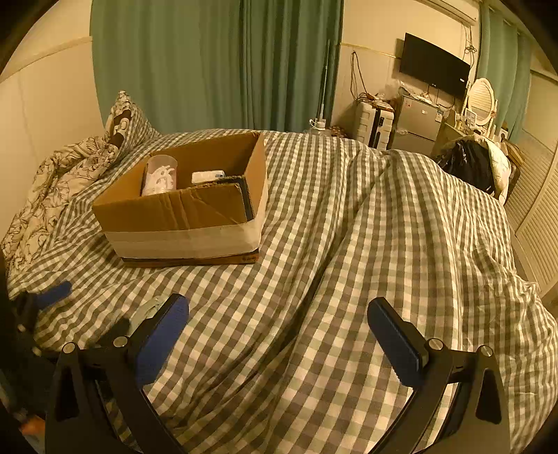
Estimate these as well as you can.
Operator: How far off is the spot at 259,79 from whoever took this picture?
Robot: 67.5 in
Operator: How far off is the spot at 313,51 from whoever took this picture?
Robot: 56.7 in
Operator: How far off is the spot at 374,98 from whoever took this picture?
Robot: 55.2 in
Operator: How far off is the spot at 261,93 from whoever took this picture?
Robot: 71.9 in
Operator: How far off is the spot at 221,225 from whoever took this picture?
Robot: 8.5 in
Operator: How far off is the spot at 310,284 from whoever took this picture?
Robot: 9.6 in
